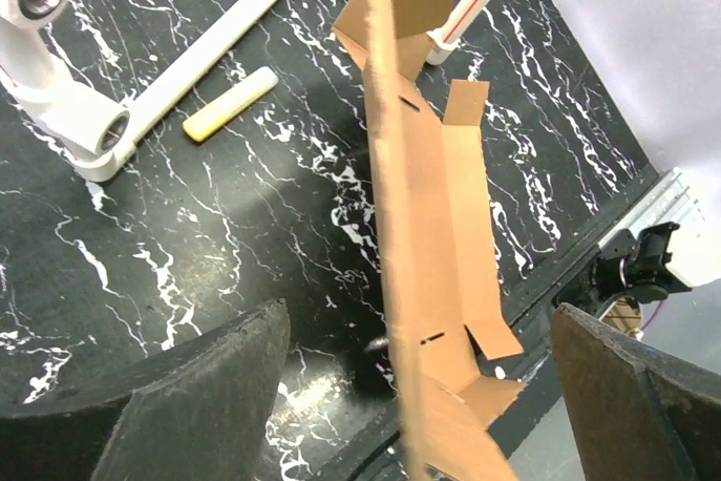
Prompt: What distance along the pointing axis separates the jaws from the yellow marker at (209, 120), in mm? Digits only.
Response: 321

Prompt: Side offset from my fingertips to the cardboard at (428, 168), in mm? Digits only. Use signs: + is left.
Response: -6

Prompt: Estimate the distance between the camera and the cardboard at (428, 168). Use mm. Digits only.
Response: 532

